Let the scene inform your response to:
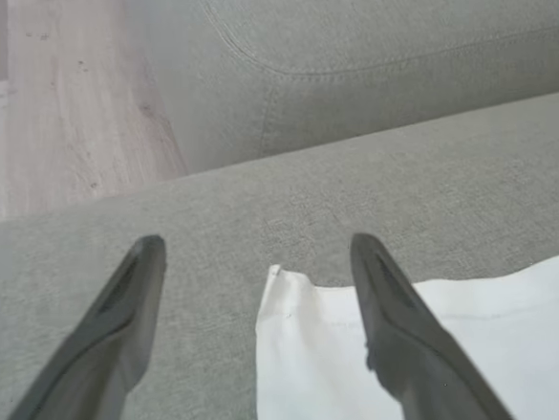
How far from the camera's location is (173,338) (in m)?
0.18

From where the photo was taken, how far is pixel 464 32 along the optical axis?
39.9 centimetres

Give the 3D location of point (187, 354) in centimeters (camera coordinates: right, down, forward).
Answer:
(-3.5, 5.4, 17.3)

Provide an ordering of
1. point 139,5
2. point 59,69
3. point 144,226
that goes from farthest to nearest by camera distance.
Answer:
point 59,69 > point 139,5 > point 144,226

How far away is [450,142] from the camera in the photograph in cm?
27.4

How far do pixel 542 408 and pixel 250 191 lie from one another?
0.503 feet

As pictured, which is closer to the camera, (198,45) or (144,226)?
(144,226)

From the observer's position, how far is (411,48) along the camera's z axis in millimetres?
385

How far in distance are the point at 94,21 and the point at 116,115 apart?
349mm

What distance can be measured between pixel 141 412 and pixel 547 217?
0.19m

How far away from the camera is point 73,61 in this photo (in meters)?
0.93

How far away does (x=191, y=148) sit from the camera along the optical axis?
48.7cm

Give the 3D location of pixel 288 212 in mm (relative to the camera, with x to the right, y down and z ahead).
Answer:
(4, 1, 227)

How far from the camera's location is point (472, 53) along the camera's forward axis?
1.311ft

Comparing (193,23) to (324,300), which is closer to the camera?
(324,300)

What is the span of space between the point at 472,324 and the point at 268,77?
0.852 feet

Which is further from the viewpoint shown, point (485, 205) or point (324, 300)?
point (485, 205)

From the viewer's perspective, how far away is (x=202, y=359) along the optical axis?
172 mm

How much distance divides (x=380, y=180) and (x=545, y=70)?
0.28 meters

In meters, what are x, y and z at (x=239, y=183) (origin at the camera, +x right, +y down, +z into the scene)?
(-0.022, -0.014, 0.250)

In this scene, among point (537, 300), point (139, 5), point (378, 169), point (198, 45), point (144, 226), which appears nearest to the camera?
point (537, 300)

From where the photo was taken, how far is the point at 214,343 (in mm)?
176

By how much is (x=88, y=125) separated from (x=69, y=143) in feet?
0.18
